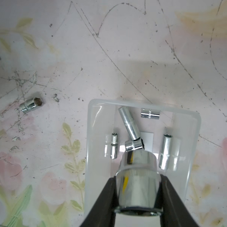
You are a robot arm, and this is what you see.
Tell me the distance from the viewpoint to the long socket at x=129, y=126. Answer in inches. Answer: 7.5 inches
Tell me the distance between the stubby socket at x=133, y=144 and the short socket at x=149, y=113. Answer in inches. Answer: 2.1 inches
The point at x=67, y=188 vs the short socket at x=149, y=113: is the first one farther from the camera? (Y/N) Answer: Y
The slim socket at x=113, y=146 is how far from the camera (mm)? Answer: 203 millimeters
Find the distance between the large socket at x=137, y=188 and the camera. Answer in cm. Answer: 7.1 centimeters
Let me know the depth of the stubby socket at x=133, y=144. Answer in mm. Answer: 198 millimeters
